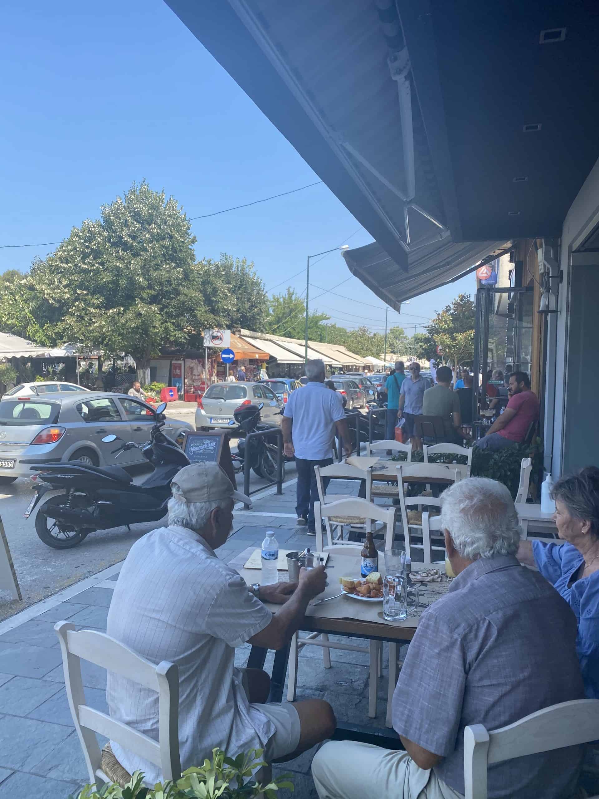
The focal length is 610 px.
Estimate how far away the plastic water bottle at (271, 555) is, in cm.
307.4
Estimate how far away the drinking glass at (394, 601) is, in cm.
256.2
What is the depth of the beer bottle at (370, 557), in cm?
311.1
